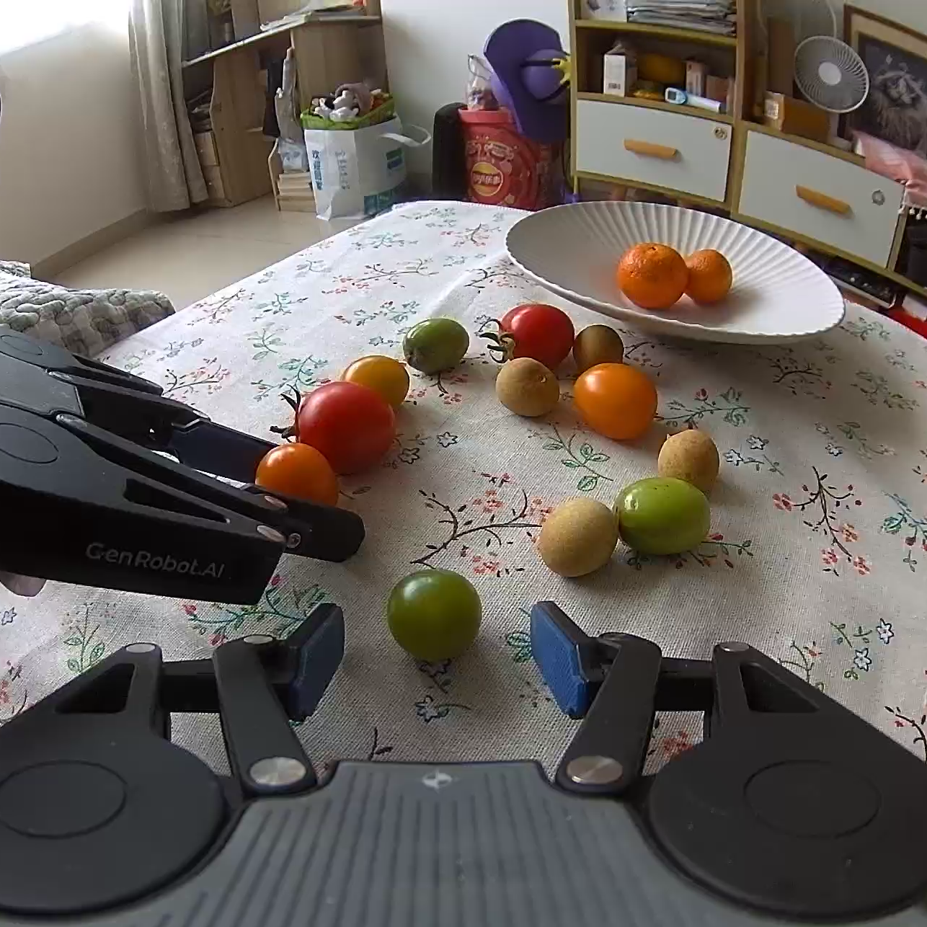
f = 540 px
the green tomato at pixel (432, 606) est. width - 2.7cm.
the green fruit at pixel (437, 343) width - 3.4cm.
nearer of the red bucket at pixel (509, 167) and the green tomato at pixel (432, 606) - The green tomato.
